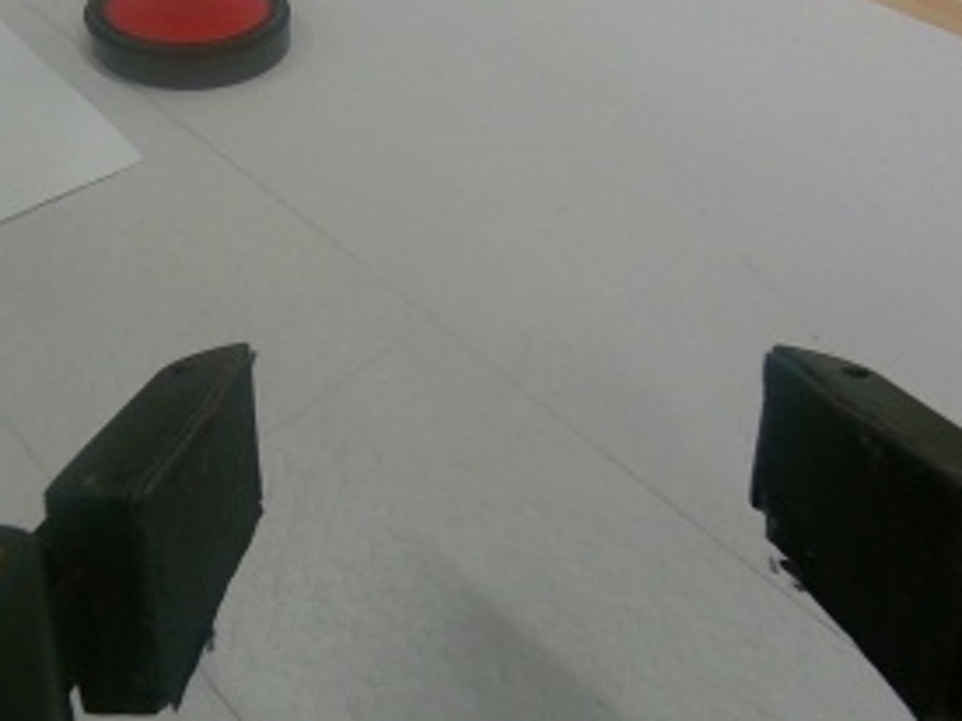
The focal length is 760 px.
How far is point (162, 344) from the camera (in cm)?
18.1
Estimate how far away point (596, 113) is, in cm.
26.3
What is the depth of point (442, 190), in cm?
22.8
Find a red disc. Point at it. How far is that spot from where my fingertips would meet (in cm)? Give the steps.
Where the fingertips would meet: pixel (499, 397), depth ≈ 11.2 cm
Red disc: pixel (180, 8), depth ≈ 26.1 cm
Forward = object depth - fingertip depth = 26.1 - 11.2 = 14.9 cm
Right of the fingertips ≈ -9.8 cm
Down from the fingertips ≈ -12.5 cm
Total distance = √(forward² + right² + down²) = √(14.9² + (-9.8)² + (-12.5)²) = 21.8 cm
